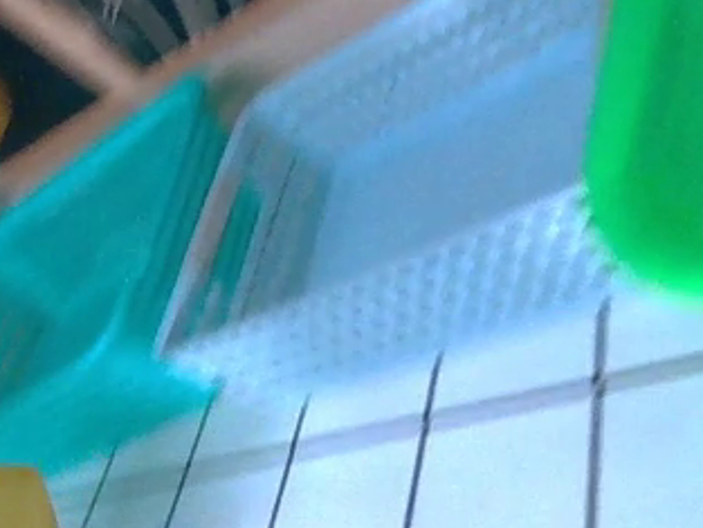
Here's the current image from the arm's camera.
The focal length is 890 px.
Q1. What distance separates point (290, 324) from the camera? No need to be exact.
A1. 448 millimetres

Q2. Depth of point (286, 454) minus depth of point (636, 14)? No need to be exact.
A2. 173 millimetres

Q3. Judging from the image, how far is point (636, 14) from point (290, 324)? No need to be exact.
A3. 221 millimetres

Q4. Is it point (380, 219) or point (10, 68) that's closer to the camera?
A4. Point (380, 219)

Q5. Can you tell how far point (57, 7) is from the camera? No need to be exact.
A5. 700 millimetres

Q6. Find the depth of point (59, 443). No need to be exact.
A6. 634 millimetres

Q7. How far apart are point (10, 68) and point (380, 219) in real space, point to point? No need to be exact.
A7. 386 millimetres

